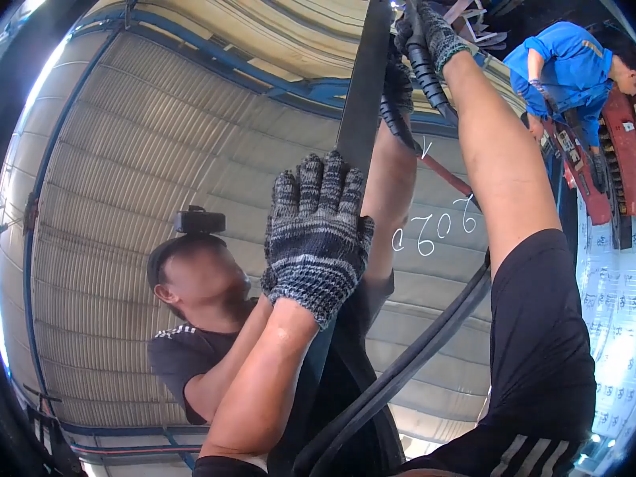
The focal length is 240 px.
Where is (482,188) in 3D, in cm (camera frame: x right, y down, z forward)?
(17.4, -5.1, 21.1)

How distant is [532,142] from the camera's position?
0.158m

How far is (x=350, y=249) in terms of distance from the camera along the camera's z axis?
0.866ft

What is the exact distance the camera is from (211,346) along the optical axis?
0.585 metres

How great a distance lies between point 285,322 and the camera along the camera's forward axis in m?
0.241

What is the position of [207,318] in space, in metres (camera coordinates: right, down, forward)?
(-0.404, 0.293, 0.794)

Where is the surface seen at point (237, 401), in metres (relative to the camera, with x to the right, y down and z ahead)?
(-0.093, 0.190, 0.225)

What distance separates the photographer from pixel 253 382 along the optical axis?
0.755ft

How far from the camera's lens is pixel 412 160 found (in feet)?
1.554

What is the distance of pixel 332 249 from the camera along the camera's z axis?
0.256 metres

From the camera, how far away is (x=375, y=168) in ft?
1.747

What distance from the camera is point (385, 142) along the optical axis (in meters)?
0.509
